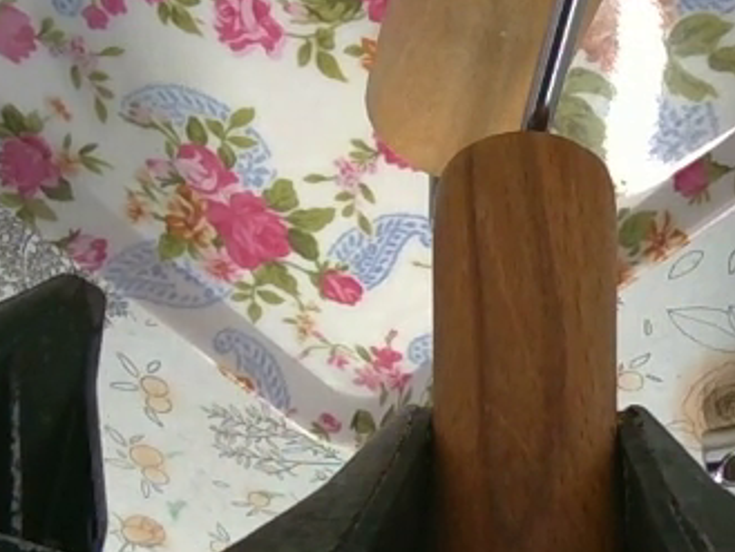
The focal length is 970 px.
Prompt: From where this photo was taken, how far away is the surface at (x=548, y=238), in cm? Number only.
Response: 13.7

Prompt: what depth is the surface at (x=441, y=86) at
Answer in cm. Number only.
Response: 19.5

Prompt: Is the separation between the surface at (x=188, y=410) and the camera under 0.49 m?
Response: Yes

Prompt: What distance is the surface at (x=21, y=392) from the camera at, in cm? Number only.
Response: 23.8

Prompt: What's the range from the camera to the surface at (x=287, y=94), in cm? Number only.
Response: 26.1

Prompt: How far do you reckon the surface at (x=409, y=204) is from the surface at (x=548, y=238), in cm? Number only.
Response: 13.3

